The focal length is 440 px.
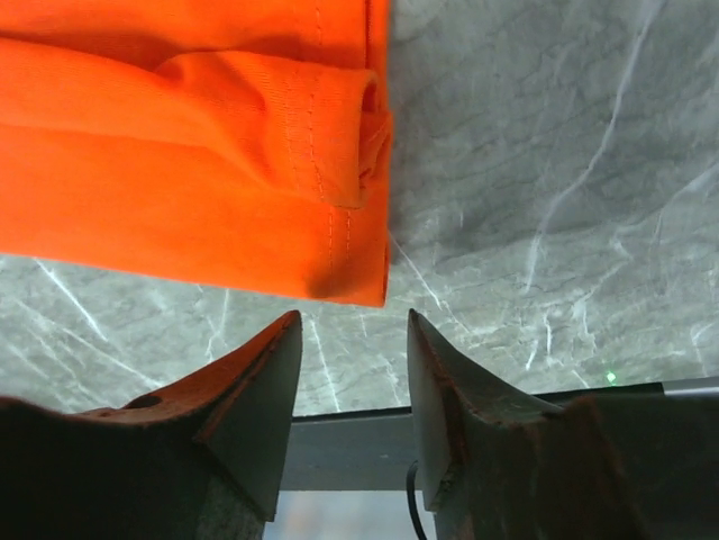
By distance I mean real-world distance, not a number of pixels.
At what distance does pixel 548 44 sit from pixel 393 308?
11.4 centimetres

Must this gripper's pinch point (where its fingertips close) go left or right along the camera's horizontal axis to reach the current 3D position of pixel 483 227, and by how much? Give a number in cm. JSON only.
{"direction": "right", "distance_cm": 4.4}

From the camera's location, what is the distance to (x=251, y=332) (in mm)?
219

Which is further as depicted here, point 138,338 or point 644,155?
point 138,338

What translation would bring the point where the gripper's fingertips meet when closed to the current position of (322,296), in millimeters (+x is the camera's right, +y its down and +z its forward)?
(-12, -8, 17)

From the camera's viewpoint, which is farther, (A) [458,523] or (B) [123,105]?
(B) [123,105]

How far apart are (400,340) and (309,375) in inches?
2.57

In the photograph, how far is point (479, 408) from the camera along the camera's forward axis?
2.80 inches

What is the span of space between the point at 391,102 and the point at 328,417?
0.697 ft

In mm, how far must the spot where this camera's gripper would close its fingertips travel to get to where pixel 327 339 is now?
67

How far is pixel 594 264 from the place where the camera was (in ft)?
0.50

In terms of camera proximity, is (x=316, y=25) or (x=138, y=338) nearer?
(x=316, y=25)

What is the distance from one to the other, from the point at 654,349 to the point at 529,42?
5.52 inches

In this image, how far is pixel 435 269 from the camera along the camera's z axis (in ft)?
0.55

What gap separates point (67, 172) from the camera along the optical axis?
15.4cm

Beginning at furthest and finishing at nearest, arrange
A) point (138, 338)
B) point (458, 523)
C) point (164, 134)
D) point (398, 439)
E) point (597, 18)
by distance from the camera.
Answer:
1. point (398, 439)
2. point (138, 338)
3. point (164, 134)
4. point (597, 18)
5. point (458, 523)

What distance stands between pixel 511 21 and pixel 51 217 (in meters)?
0.17

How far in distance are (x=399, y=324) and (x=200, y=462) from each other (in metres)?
0.14

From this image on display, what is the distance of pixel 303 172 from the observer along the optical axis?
0.362 ft

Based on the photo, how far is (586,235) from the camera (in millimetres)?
144

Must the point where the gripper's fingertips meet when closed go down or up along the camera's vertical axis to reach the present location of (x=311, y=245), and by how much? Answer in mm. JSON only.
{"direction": "up", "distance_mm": 26}

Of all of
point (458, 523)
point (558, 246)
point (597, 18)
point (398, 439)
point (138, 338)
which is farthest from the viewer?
point (398, 439)

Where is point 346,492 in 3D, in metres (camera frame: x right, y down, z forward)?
(-0.019, 0.195, 0.381)

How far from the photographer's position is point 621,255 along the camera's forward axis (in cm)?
14.8

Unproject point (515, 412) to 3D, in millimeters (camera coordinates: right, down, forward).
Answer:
(23, 23, 69)

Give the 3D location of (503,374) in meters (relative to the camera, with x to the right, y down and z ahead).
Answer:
(0.065, 0.051, 0.211)

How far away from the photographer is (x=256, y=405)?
9.1 cm
